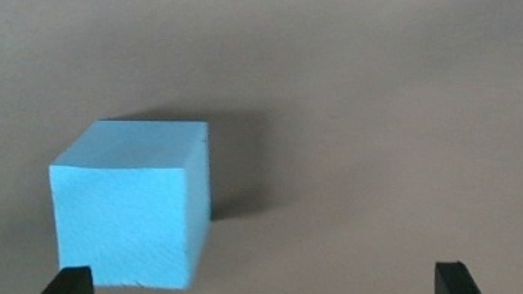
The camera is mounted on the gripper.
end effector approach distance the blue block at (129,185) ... 0.06 metres.
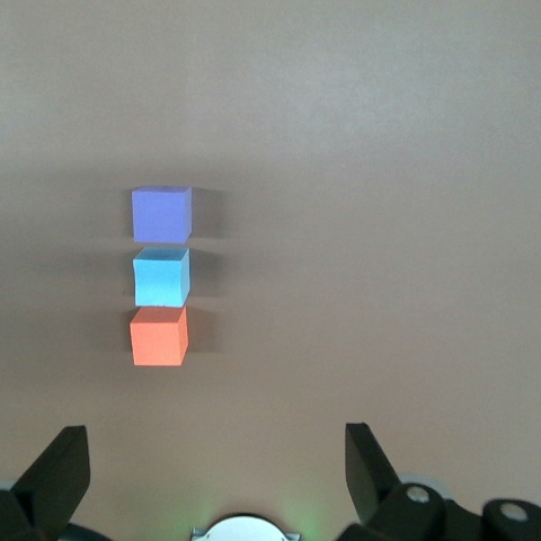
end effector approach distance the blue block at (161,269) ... 0.38 metres.
